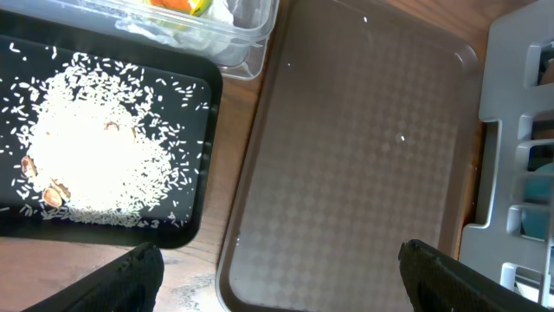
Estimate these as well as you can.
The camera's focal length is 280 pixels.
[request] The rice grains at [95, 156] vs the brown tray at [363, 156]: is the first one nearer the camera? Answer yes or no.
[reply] yes
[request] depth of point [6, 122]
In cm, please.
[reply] 26.7 cm
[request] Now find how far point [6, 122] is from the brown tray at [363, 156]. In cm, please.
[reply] 38.3 cm
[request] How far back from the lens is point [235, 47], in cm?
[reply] 27.1 cm
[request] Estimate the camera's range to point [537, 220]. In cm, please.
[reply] 32.4 cm
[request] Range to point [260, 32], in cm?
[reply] 22.6 cm
